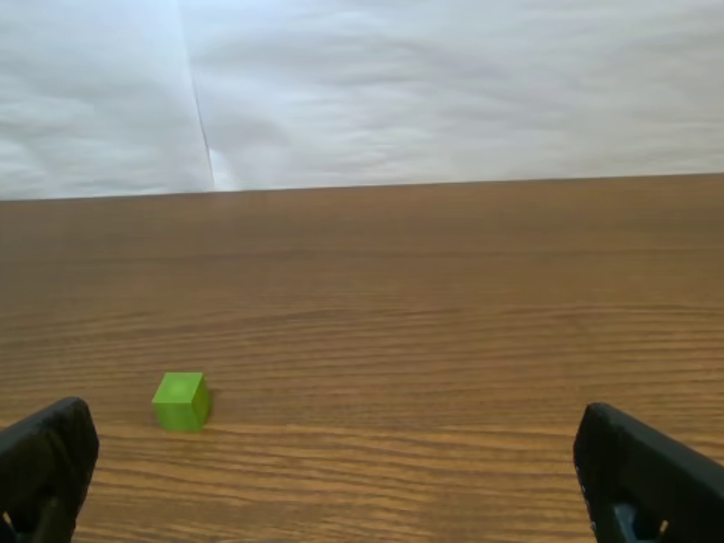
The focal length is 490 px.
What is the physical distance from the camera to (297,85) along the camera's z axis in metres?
0.57

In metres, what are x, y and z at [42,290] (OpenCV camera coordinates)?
(-0.313, 0.018, 0.464)

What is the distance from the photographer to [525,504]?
0.26 metres

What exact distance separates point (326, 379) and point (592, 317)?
0.704 ft

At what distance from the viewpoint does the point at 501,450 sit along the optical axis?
29.3 cm

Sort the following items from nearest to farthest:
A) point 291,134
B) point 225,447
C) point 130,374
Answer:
point 225,447, point 130,374, point 291,134

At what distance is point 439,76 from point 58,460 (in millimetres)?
558

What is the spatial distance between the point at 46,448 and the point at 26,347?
38.0cm

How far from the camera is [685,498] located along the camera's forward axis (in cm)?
6.6

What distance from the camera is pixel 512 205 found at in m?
0.57

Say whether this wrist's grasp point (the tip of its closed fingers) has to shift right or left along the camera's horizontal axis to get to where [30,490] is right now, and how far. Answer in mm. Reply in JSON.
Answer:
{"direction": "left", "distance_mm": 53}

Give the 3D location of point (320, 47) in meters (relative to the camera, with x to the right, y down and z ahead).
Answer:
(-0.047, -0.250, 0.550)

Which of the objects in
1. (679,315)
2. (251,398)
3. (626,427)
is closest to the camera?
(626,427)

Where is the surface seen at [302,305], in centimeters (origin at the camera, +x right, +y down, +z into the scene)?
(-5.2, 2.9, 42.4)

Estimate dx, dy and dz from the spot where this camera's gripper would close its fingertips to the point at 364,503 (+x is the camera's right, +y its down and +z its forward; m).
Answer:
(0.006, 0.096, 0.169)

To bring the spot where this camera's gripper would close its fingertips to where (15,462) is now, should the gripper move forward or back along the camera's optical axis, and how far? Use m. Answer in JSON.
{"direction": "back", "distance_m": 0.020}

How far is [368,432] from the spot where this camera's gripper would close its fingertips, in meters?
0.22

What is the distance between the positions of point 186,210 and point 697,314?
53.5 cm

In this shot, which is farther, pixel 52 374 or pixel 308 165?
pixel 308 165

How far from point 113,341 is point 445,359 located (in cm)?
26.6

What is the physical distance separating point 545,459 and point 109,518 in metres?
0.25

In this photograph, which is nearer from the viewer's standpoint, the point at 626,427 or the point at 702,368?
the point at 626,427

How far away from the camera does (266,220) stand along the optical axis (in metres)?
0.57

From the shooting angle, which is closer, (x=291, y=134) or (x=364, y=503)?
(x=364, y=503)

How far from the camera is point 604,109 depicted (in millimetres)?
576

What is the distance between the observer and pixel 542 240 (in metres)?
0.50

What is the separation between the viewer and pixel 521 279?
443mm
